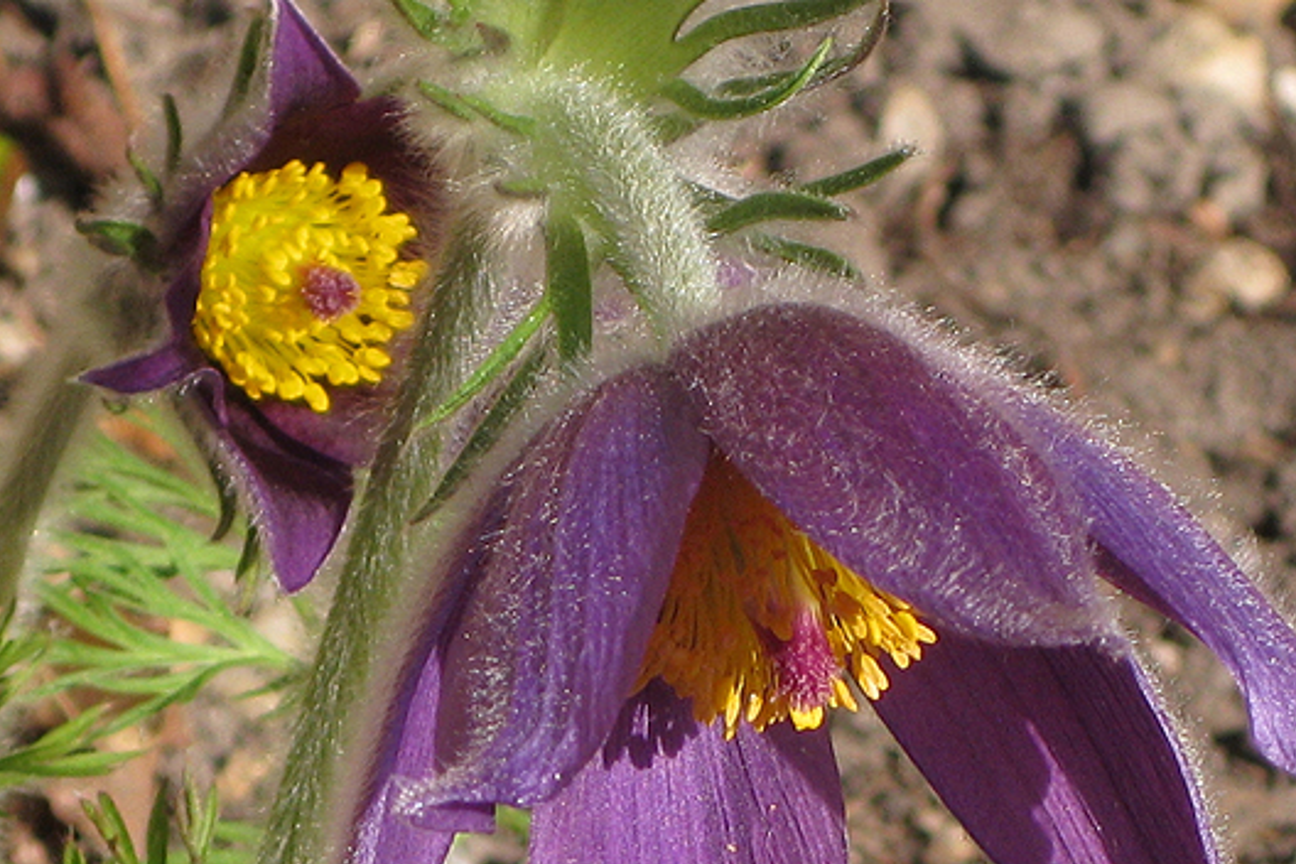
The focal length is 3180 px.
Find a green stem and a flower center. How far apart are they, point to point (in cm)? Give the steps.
Green stem: pixel (366, 639), depth ≈ 20.2 cm
Flower center: pixel (769, 617), depth ≈ 19.3 cm
Difference in the image plane ≈ 2.5 cm
Depth difference = 20.2 - 19.3 = 0.9 cm
Straight-line distance = √(difference in the image plane² + depth difference²) = √(2.5² + 0.9²) = 2.7 cm
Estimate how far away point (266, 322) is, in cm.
23.2
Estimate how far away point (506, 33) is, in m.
0.196
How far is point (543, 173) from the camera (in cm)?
19.0
